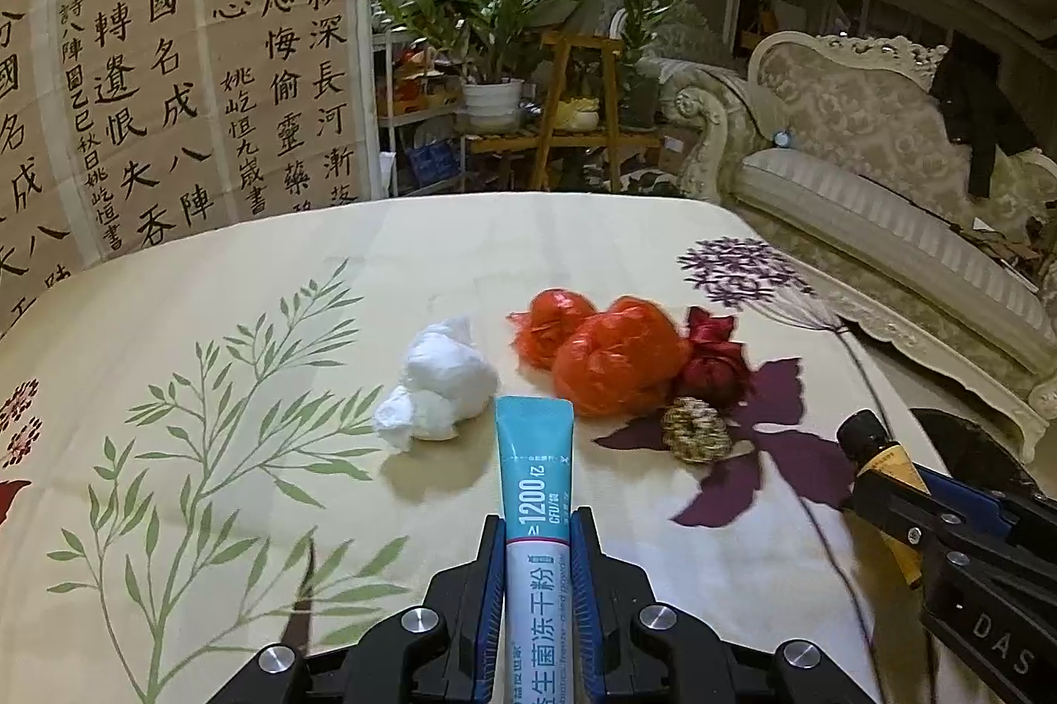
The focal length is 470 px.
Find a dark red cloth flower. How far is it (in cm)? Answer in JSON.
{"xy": [716, 373], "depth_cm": 18.5}
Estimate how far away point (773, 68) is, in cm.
147.6
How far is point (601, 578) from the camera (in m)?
0.092
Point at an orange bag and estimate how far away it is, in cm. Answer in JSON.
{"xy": [622, 359], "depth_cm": 17.4}
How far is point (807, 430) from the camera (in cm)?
19.9
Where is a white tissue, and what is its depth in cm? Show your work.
Location: (447, 380)
Edges: (397, 449), (470, 343)
Apparent span = √((470 − 397)² + (449 − 343)²) = 129 px
True span ≈ 4.9 cm
Depth = focal length × true span ÷ apparent span = 470 × 4.9 ÷ 129 = 17.9 cm
